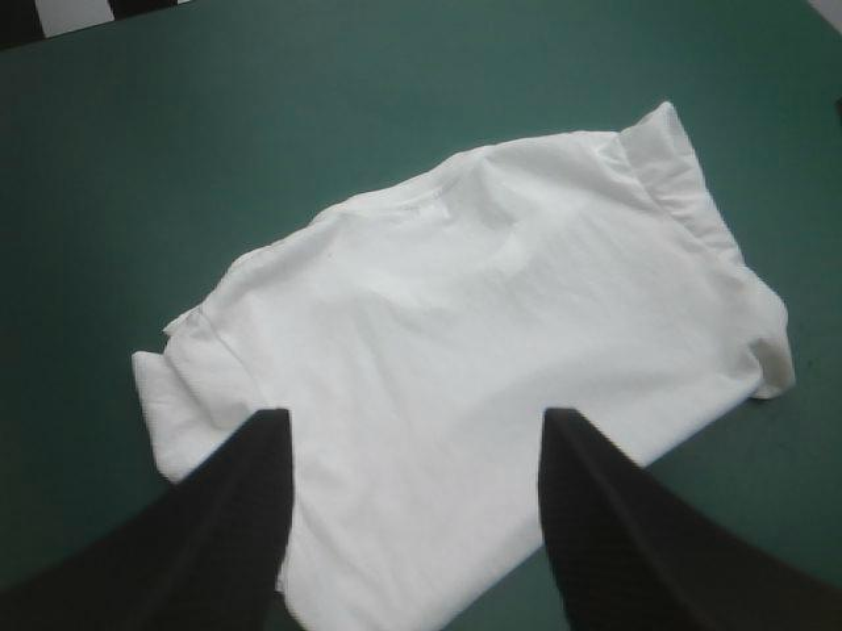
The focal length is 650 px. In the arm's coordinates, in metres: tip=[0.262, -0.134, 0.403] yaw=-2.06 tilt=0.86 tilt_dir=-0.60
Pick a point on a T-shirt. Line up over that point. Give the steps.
T-shirt: at (562, 270)
Where the gripper would land: (354, 580)
Error right in the image ≈ 0.161 m
Error up in the image ≈ 0.223 m
Image right, in the arm's axes = (cos(yaw), sin(yaw)) = (cos(-2.06), sin(-2.06)) = (-0.470, -0.883)
Image up, in the arm's axes = (-sin(yaw), cos(yaw)) = (0.883, -0.470)
Move = error right * image right + error up * image up = 0.161 * (-0.470, -0.883) + 0.223 * (0.883, -0.470) = (0.121, -0.247) m
Target = tip + move = (0.262, -0.134) + (0.121, -0.247) = (0.383, -0.381) m
Length of the move = sqrt(0.121^2 + (-0.247)^2) = 0.275 m
Already lined up (within 0.02 m)? 0.275 >= 0.02, so no
